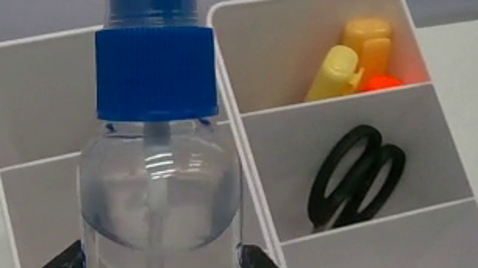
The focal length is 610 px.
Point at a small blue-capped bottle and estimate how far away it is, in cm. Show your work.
Location: (158, 176)
Edge pixels: (84, 219), (238, 216)
Apparent span = sqrt((238 - 84)^2 + (219 - 216)^2) = 154 px
Actual span ≈ 2.9 cm
Depth = focal length * actual span / apparent span = 610 * 2.9 / 154 = 11.5 cm
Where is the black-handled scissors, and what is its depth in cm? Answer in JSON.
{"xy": [352, 189], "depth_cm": 28.5}
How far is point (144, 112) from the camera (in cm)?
10.6
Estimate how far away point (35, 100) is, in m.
0.261
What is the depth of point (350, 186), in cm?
28.4
